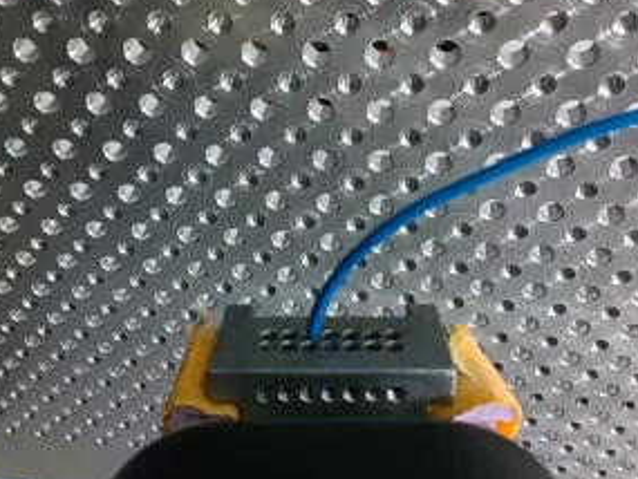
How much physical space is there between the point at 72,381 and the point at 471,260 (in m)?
0.232

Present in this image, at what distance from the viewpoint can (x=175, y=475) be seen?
0.254 feet

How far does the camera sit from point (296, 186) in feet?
0.827

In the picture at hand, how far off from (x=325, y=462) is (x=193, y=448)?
0.052ft

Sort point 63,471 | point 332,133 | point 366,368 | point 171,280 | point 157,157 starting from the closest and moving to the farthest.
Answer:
point 366,368 → point 332,133 → point 157,157 → point 171,280 → point 63,471

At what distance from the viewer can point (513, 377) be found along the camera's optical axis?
307mm

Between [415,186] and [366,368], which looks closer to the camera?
[366,368]

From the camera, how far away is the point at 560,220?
0.797 ft

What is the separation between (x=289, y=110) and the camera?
0.230 m

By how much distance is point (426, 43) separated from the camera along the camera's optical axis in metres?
0.207

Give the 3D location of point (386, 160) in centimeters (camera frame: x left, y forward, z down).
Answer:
(-2.4, 23.9, -2.8)

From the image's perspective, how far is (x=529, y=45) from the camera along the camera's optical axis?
0.664ft

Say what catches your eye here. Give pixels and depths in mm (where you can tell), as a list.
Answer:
- counter (66, 135): 253 mm
- blue cable (466, 186)

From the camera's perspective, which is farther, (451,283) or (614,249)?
(451,283)

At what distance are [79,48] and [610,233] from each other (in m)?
0.196

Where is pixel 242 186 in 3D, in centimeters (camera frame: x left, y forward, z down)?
(2.9, 25.6, -2.0)

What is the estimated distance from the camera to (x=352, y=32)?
209 mm

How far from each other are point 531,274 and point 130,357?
201 millimetres
